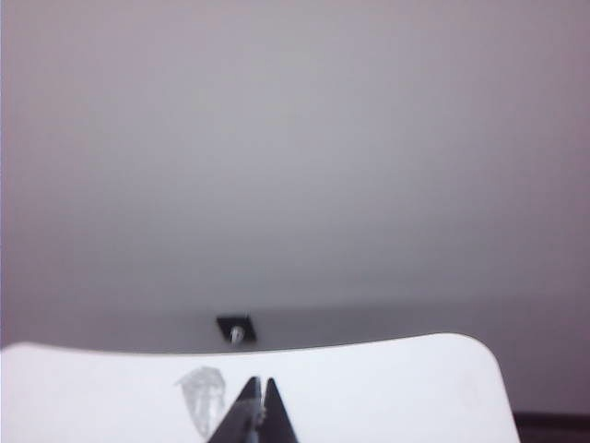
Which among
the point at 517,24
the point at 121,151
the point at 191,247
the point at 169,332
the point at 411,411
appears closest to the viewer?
the point at 411,411

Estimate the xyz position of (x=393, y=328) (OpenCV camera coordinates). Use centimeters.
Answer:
(20.9, 24.3, 94.6)

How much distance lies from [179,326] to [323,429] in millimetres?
727

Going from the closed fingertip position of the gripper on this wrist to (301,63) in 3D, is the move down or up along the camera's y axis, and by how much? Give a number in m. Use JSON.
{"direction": "up", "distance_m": 0.288}

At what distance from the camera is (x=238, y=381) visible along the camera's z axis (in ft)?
1.69

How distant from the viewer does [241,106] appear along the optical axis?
72.7cm

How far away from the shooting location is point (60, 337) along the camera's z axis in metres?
1.20

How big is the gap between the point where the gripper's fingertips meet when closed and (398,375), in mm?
424

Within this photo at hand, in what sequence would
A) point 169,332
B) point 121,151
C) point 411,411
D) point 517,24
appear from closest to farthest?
point 411,411 → point 517,24 → point 121,151 → point 169,332

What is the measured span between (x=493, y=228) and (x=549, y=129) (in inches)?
7.64

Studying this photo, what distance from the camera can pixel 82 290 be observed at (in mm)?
1066

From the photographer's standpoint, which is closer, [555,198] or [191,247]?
[555,198]

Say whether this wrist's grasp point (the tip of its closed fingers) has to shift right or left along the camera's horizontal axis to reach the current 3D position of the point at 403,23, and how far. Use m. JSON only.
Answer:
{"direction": "right", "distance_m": 0.160}

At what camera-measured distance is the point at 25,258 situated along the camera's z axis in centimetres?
103.4

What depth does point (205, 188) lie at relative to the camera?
83.2 centimetres

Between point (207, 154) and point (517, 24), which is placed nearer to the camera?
point (517, 24)

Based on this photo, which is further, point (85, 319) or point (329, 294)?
point (85, 319)

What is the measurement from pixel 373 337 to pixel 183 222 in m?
0.50

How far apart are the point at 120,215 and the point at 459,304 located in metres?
0.74

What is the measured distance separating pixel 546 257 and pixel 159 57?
30.50 inches

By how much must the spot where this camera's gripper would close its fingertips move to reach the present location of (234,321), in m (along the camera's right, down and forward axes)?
(-0.153, 0.212, 0.936)

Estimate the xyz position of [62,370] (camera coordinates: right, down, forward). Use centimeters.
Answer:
(-33.6, 21.2, 59.5)

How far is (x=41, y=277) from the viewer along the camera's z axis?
106.3 centimetres

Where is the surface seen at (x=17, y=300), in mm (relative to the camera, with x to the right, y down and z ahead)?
(-763, 216, 1134)

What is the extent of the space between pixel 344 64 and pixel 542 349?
2.411 ft

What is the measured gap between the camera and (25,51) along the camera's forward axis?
0.73 m

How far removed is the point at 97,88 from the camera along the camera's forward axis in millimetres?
752
